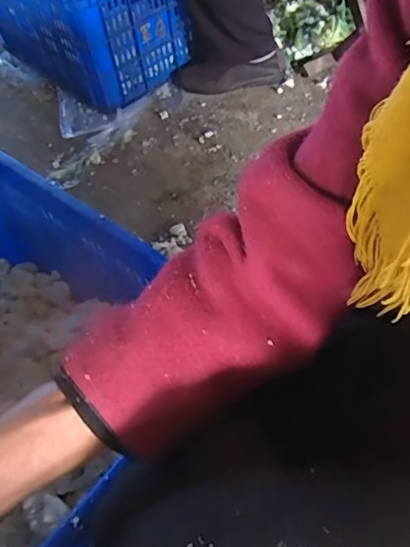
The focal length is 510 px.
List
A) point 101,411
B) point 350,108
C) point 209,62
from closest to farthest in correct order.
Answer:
1. point 350,108
2. point 101,411
3. point 209,62

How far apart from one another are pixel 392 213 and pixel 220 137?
0.865 m

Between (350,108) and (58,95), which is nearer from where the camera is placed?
(350,108)

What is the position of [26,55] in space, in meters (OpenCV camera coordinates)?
(-0.451, -0.551, 1.274)

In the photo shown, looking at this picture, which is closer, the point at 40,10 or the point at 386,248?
the point at 386,248

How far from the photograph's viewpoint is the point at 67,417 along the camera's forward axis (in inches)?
11.34

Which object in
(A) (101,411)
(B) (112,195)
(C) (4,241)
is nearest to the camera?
(A) (101,411)

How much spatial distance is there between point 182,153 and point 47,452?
2.777ft

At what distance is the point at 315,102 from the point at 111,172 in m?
0.472

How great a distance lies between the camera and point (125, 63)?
1.125 metres

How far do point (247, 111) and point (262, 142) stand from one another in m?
0.105

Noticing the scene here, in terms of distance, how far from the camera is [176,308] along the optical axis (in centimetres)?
30.4

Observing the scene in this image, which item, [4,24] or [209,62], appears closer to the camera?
[209,62]

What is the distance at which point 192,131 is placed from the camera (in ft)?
3.596

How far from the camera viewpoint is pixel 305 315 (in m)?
0.314

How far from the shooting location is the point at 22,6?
3.629 feet

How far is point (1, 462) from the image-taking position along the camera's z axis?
10.80 inches

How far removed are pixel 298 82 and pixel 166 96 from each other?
30.9 centimetres

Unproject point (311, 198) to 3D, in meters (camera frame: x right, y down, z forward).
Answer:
(0.058, -0.041, 0.275)

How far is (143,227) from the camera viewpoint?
0.944m

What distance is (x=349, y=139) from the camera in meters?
0.259

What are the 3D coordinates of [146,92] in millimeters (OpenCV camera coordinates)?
(-134, -420, 1162)

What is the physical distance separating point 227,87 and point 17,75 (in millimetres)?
515
